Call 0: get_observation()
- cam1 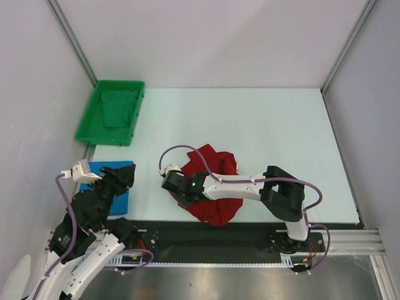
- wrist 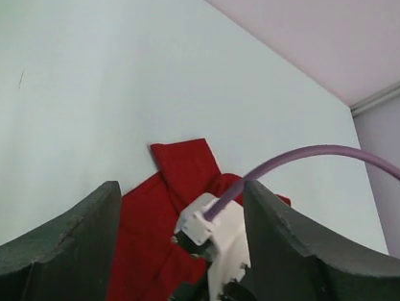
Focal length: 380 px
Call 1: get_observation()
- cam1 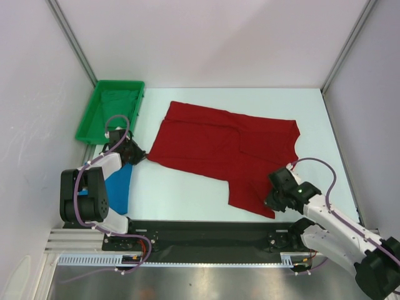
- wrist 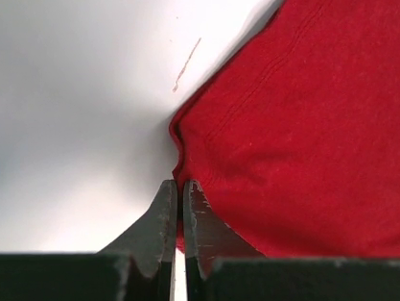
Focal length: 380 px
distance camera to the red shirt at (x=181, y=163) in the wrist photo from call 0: 529 mm
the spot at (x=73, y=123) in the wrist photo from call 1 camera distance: 140 mm
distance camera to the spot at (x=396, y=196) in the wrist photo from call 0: 962 mm
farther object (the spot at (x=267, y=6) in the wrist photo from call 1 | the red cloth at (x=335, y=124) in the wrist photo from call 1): The red cloth at (x=335, y=124) in the wrist photo from call 1
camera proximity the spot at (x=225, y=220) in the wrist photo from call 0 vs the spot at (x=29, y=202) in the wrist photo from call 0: The spot at (x=225, y=220) in the wrist photo from call 0
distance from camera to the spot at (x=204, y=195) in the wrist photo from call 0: 306 mm
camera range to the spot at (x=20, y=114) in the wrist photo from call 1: 129 mm
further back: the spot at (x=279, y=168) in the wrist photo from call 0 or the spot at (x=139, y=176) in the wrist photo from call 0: The spot at (x=279, y=168) in the wrist photo from call 0
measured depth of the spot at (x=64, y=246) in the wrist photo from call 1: 156 mm
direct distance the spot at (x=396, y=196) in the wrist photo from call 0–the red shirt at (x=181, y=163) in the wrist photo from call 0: 685 mm
